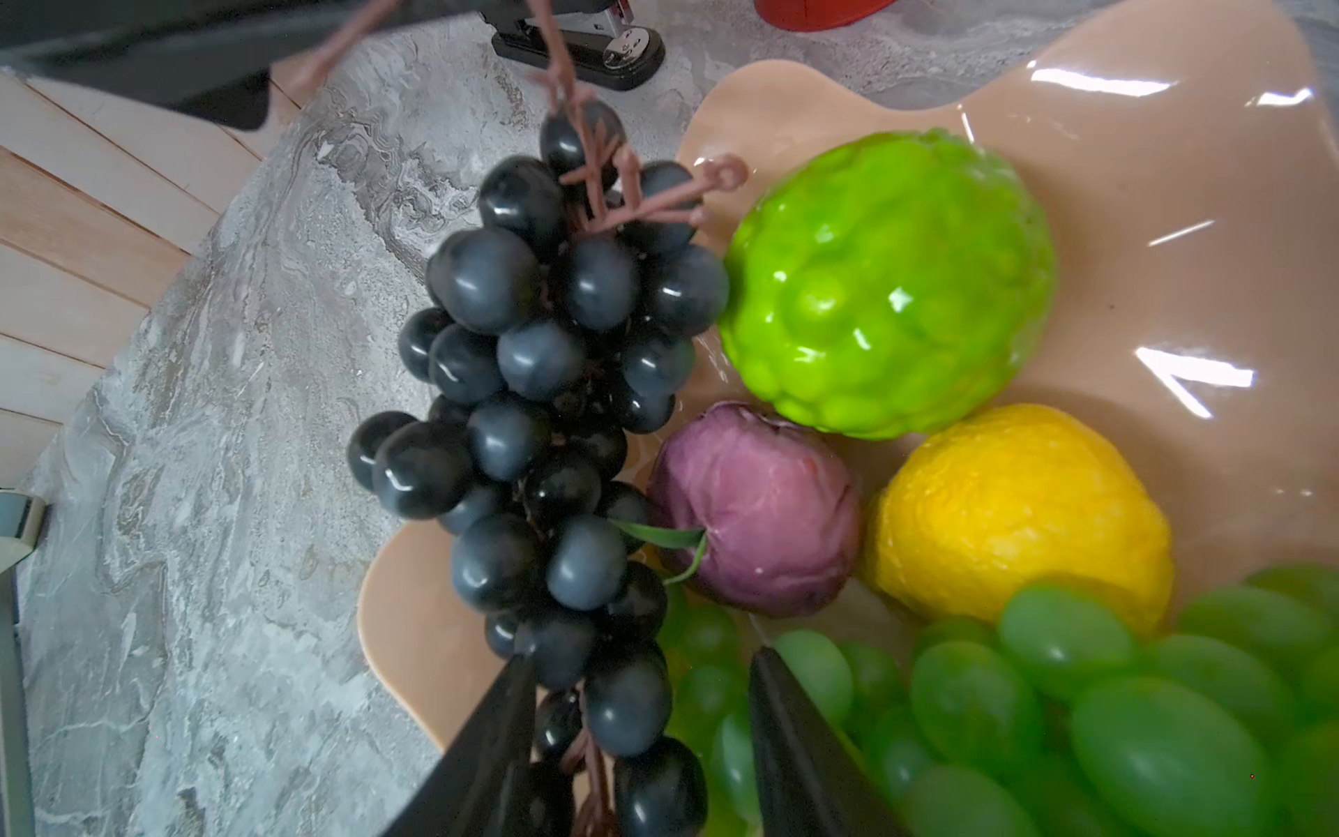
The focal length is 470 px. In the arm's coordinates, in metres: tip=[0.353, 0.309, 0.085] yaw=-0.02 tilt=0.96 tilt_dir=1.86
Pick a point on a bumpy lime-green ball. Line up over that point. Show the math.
Bumpy lime-green ball: at (888, 283)
Where the gripper would land: (633, 677)
Gap right in the picture: about 0.059 m
Gap up in the picture: about 0.062 m
Picture right, in the arm's axes = (cos(yaw), sin(yaw)) = (cos(-0.02), sin(-0.02)) = (1.000, -0.020)
Picture up, in the arm's axes = (-sin(yaw), cos(yaw)) = (0.020, 1.000)
Move = gap right * picture right + gap up * picture up = 0.059 * (1.000, -0.020) + 0.062 * (0.020, 1.000) = (0.060, 0.061) m
New position = tip + move = (0.353, 0.309) + (0.060, 0.061) = (0.413, 0.370) m
Length of the move = sqrt(0.060^2 + 0.061^2) = 0.086 m
Lined up to begin with (within 0.02 m)? 0.086 >= 0.02, so no
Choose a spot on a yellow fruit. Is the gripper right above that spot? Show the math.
Yellow fruit: at (1015, 515)
Where the gripper would land: (633, 677)
Gap right in the picture: about 0.074 m
Gap up in the picture: about 0.026 m
Picture right, in the arm's axes = (cos(yaw), sin(yaw)) = (cos(-0.02), sin(-0.02)) = (1.000, -0.020)
Picture up, in the arm's axes = (-sin(yaw), cos(yaw)) = (0.020, 1.000)
Move = gap right * picture right + gap up * picture up = 0.074 * (1.000, -0.020) + 0.026 * (0.020, 1.000) = (0.075, 0.025) m
New position = tip + move = (0.353, 0.309) + (0.075, 0.025) = (0.428, 0.334) m
Length of the move = sqrt(0.075^2 + 0.025^2) = 0.079 m
Lined up (within 0.02 m)? 0.079 >= 0.02, so no
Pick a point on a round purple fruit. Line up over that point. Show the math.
Round purple fruit: at (757, 508)
Where the gripper would land: (633, 677)
Gap right in the picture: about 0.026 m
Gap up in the picture: about 0.033 m
Picture right, in the arm's axes = (cos(yaw), sin(yaw)) = (cos(-0.02), sin(-0.02)) = (1.000, -0.020)
Picture up, in the arm's axes = (-sin(yaw), cos(yaw)) = (0.020, 1.000)
Move = gap right * picture right + gap up * picture up = 0.026 * (1.000, -0.020) + 0.033 * (0.020, 1.000) = (0.027, 0.032) m
New position = tip + move = (0.353, 0.309) + (0.027, 0.032) = (0.380, 0.341) m
Length of the move = sqrt(0.027^2 + 0.032^2) = 0.042 m
Lined up to begin with (within 0.02 m)? 0.042 >= 0.02, so no
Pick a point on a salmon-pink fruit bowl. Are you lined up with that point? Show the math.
Salmon-pink fruit bowl: at (1160, 217)
Where the gripper would land: (633, 677)
Gap right in the picture: about 0.123 m
Gap up in the picture: about 0.089 m
Picture right, in the arm's axes = (cos(yaw), sin(yaw)) = (cos(-0.02), sin(-0.02)) = (1.000, -0.020)
Picture up, in the arm's axes = (-sin(yaw), cos(yaw)) = (0.020, 1.000)
Move = gap right * picture right + gap up * picture up = 0.123 * (1.000, -0.020) + 0.089 * (0.020, 1.000) = (0.125, 0.087) m
New position = tip + move = (0.353, 0.309) + (0.125, 0.087) = (0.478, 0.396) m
Length of the move = sqrt(0.125^2 + 0.087^2) = 0.152 m
Lined up (within 0.02 m)? 0.152 >= 0.02, so no
